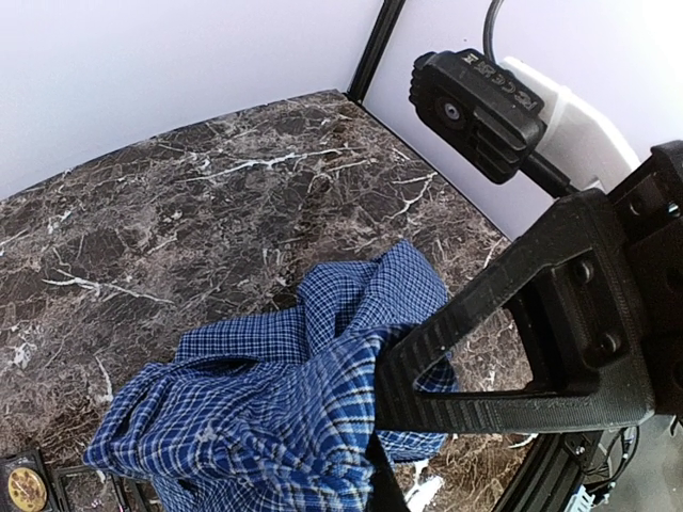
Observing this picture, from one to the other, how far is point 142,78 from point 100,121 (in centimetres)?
8.5

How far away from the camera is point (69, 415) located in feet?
0.885

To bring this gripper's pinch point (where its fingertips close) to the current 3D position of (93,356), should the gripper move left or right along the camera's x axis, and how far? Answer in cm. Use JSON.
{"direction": "left", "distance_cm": 25.6}

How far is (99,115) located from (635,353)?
0.582 meters

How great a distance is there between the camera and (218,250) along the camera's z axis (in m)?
0.435

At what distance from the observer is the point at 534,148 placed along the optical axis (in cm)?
11.4

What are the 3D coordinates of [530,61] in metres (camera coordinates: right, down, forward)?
(0.325, -0.322, 0.496)

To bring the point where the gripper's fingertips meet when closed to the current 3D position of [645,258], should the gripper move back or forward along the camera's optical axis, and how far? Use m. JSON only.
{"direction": "back", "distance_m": 0.021}

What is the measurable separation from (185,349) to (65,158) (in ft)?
1.177

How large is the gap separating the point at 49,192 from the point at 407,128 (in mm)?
670

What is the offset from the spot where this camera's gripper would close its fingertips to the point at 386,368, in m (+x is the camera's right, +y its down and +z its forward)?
(0.011, -0.023, 0.002)

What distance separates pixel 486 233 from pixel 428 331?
567mm

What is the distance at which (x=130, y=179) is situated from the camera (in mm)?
453

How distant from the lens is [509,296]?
0.287 ft

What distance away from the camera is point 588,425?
0.235ft

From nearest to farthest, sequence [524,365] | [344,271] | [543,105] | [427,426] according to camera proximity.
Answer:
1. [427,426]
2. [543,105]
3. [344,271]
4. [524,365]

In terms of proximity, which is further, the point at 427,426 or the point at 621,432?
the point at 621,432

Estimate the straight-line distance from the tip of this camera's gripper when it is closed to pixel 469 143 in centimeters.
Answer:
11.4

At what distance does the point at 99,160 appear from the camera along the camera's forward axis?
455 mm

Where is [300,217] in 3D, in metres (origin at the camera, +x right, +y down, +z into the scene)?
(-0.051, -0.050, 0.503)

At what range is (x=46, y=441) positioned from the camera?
24.5cm

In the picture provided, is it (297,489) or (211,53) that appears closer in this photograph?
(297,489)

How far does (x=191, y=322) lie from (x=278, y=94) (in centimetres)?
47.3

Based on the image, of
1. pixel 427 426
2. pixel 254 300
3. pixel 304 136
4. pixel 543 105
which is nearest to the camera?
pixel 427 426

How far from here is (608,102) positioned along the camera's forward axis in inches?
16.91

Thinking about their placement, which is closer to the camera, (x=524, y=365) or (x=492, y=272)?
(x=492, y=272)

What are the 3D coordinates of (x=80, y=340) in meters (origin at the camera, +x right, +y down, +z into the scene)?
(-0.272, 0.093, 0.316)
